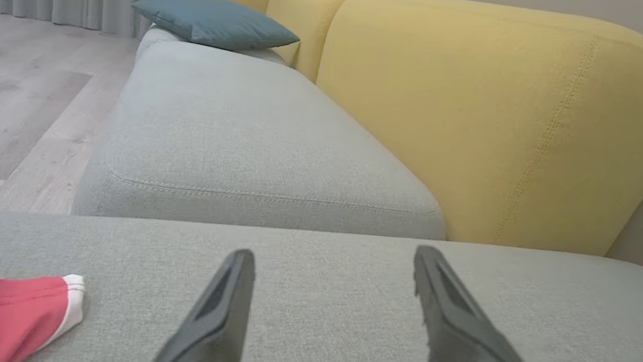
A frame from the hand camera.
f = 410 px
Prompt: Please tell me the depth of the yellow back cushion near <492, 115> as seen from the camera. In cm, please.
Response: about 69.4 centimeters

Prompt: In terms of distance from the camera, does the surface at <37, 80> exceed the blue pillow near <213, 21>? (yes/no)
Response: yes

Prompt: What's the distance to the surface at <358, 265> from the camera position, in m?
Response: about 0.375 meters

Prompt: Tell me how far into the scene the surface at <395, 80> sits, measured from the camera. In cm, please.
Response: about 102.0 centimeters

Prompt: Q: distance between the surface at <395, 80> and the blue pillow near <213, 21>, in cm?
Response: about 84.2 centimeters

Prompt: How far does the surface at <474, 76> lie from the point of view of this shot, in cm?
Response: about 75.5 centimeters

